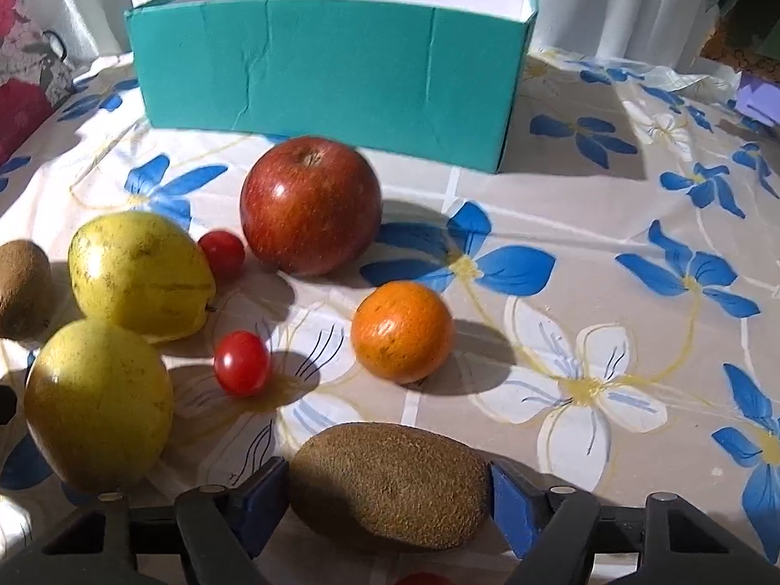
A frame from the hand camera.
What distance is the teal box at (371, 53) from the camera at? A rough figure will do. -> 24 cm
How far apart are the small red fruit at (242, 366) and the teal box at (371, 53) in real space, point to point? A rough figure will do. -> 20 cm
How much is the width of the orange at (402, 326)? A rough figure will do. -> 4 cm
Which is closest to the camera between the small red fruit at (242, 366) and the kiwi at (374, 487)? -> The kiwi
